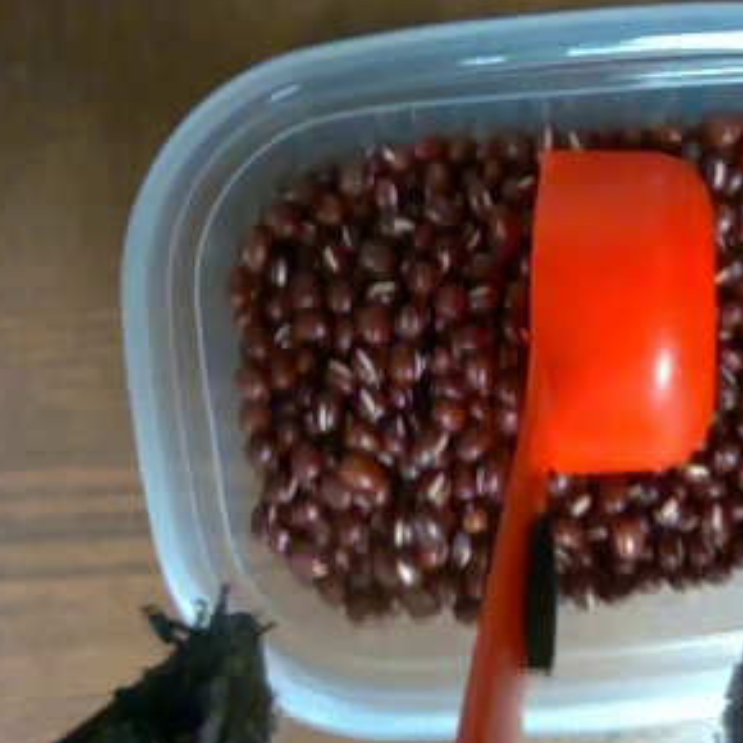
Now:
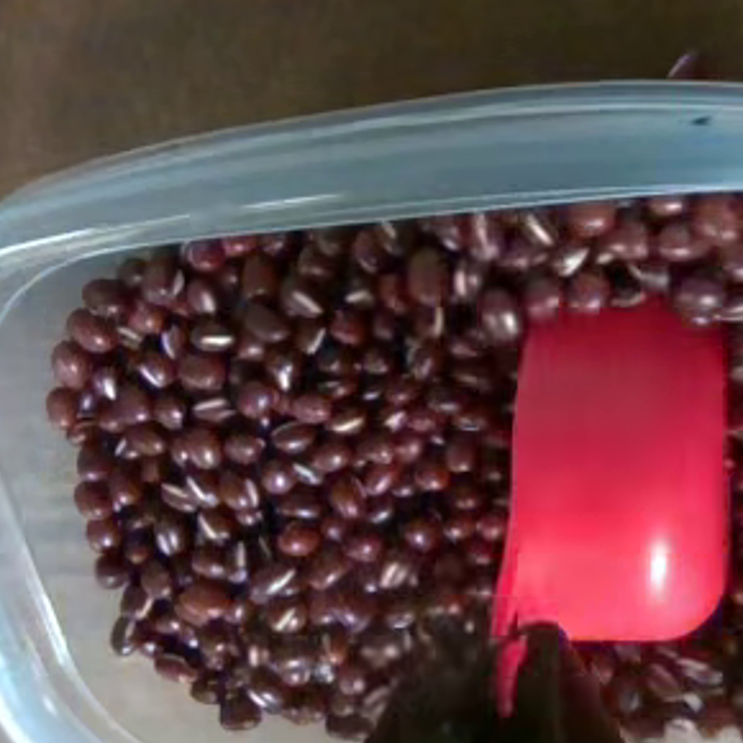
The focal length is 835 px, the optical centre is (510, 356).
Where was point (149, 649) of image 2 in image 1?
[282, 542]
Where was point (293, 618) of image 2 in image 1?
[439, 488]
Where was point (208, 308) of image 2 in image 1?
[392, 202]
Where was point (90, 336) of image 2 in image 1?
[281, 223]
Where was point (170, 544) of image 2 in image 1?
[326, 422]
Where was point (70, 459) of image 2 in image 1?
[235, 346]
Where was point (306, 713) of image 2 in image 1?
[440, 594]
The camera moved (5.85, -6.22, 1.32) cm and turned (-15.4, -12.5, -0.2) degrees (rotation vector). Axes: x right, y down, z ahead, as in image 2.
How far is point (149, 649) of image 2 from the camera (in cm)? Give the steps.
Match in image 1: (282, 542)
Lens distortion: small
Without the rotation = (282, 542) rotated by (15.4, 12.5, 0.2) degrees = (473, 311)
Disparity in y = 311 - 649 = -338 px
Pixels from centre = 311 - 356 = -45 px
Depth = (focal length · move down - pixels from centre · move ahead) / disparity = (835 · (-6.22) - (-45) · 1.32) / (-338) = (-5193.7 - (-59.4)) / (-338) = -5134.3 / (-338) = 15.2 cm
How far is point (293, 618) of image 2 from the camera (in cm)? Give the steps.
Match in image 1: (439, 488)
Lens distortion: small
Without the rotation = (439, 488) rotated by (15.4, 12.5, 0.2) degrees = (623, 261)
Disparity in y = 261 - 618 = -357 px
Pixels from centre = 261 - 356 = -95 px
Depth = (focal length · move down - pixels from centre · move ahead) / disparity = (835 · (-6.22) - (-95) · 1.32) / (-357) = (-5193.7 - (-125.4)) / (-357) = -5068.3 / (-357) = 14.2 cm
